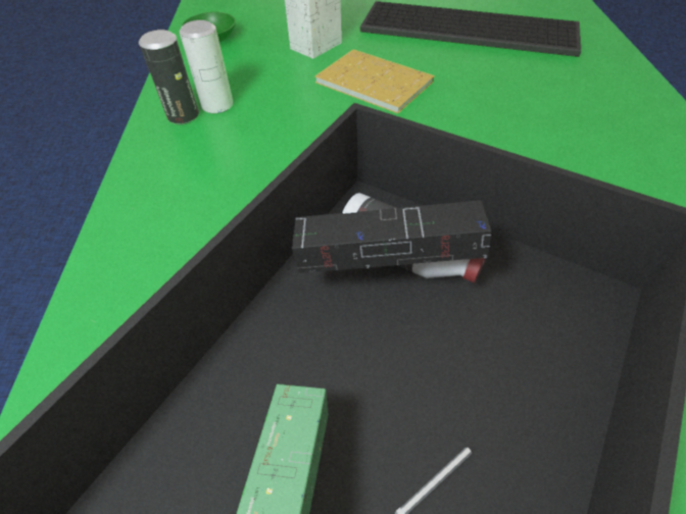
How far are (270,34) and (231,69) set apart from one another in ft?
0.51

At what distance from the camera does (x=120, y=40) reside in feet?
7.82

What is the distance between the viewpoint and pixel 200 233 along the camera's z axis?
23.85 inches

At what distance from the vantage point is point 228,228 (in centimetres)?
44.4

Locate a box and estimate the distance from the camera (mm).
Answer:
(391, 237), 453 mm

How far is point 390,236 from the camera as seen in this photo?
1.491ft

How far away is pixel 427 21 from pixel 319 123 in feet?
1.28

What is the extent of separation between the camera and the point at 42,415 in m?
0.33

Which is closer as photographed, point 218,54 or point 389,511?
point 389,511

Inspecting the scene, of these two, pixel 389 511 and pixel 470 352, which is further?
pixel 470 352

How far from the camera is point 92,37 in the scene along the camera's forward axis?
2.41 meters

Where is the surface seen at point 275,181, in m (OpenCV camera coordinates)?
(-0.072, -0.080, 0.486)

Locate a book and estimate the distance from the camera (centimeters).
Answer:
[375,81], 81.3 centimeters

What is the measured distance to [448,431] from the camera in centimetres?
43.0

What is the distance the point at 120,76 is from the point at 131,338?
85.12 inches

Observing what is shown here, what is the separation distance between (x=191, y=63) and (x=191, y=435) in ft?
1.82

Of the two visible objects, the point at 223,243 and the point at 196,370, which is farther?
the point at 196,370

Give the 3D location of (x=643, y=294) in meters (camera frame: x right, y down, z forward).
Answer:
(0.336, 0.042, 0.508)

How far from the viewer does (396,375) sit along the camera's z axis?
467mm

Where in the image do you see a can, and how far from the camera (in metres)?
[206, 65], 0.712 metres
